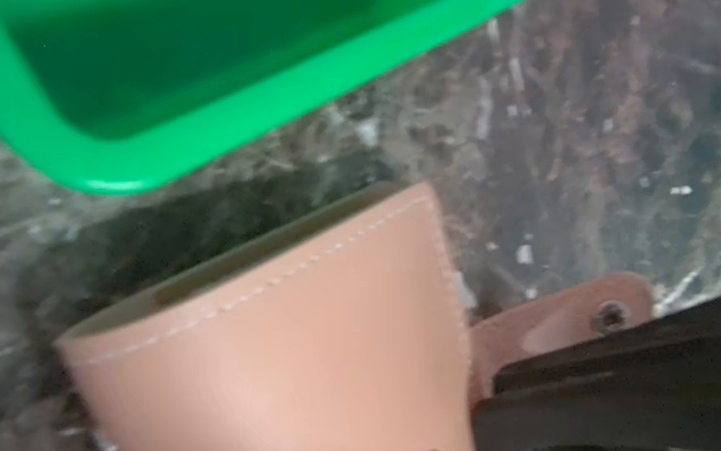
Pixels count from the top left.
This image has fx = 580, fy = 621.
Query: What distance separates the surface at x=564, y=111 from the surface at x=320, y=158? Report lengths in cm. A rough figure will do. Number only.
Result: 9
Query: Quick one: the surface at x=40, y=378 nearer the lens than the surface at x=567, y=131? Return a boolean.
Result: True
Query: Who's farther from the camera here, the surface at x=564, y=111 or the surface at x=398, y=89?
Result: surface at x=564, y=111
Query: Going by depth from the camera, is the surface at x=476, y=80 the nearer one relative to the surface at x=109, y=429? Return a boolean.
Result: False
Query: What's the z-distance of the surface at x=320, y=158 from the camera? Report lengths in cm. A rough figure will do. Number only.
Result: 13
